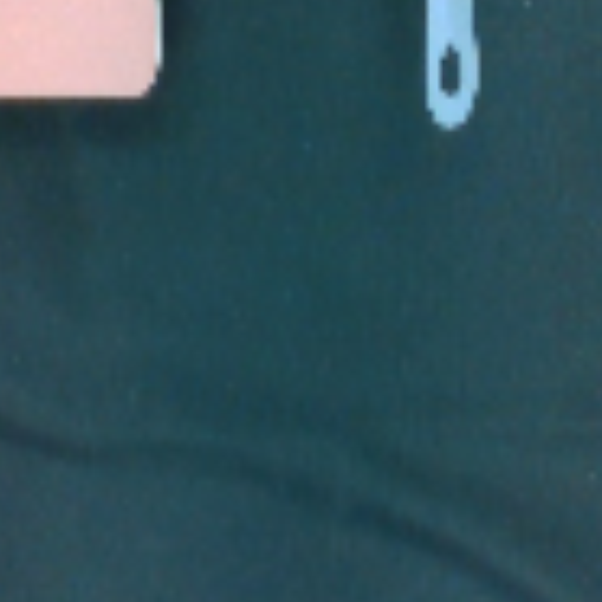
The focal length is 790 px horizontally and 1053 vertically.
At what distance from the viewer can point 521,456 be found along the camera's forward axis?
0.36 m

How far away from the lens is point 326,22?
0.29 m

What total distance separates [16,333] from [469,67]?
0.653ft

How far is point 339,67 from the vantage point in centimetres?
30.0

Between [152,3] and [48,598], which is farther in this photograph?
[48,598]

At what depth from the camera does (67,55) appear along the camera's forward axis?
0.27m

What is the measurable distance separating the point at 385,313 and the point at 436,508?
8.0cm

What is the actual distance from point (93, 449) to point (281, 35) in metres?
0.16

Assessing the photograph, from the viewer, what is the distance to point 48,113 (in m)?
0.30

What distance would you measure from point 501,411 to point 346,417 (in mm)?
69

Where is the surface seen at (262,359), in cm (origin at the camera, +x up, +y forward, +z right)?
(-1.9, 33.9, -1.7)

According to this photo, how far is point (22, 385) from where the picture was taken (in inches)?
13.24

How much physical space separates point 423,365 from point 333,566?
8.8cm

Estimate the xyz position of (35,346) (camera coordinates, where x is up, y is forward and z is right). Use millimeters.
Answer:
(-14, 331, -111)

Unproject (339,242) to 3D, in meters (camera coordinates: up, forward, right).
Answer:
(0.018, 0.324, 0.016)

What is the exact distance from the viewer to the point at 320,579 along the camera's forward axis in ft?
1.25

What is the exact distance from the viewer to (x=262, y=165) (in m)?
0.31

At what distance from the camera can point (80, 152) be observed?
0.30 metres

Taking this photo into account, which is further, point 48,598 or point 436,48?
point 48,598

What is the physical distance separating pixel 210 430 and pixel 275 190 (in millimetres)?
89
